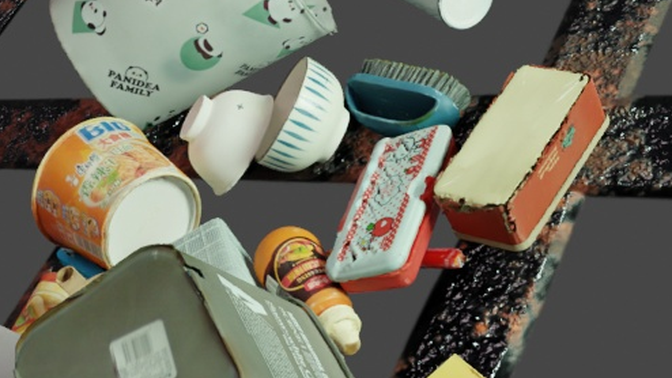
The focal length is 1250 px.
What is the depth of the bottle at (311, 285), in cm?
112.0
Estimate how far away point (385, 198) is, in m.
1.111
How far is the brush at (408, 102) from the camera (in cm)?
123.7
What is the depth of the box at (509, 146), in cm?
110.5
